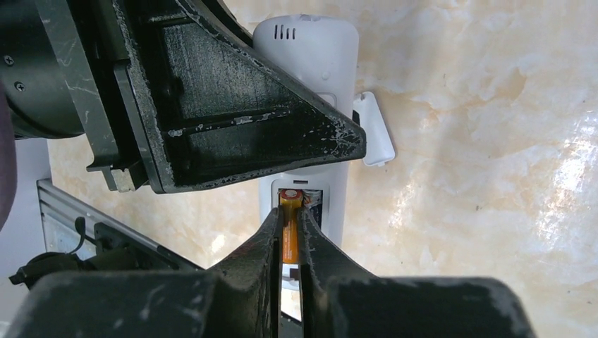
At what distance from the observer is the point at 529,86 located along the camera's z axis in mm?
202

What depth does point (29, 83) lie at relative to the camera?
0.112m

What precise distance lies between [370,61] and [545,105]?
12.5 centimetres

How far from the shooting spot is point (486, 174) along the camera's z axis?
0.225m

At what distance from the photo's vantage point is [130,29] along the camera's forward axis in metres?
0.096

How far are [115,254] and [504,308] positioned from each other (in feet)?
1.696

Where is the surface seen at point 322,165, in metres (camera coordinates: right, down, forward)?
(0.011, -0.003, 0.141)

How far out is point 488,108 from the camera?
0.708 feet

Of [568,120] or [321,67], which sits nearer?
[321,67]

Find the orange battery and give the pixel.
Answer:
(288,229)

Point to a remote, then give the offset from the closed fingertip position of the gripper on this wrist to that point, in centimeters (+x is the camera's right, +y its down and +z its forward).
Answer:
(310, 53), offset (0.9, -6.7, -2.8)

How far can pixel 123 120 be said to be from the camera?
0.364ft

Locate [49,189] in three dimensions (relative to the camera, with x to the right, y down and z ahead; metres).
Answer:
(-0.487, 0.036, 0.586)

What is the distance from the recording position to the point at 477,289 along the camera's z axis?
34 mm

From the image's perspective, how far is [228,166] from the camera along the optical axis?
126 mm

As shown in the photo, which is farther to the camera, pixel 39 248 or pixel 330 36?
pixel 39 248

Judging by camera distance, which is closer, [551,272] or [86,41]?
[86,41]
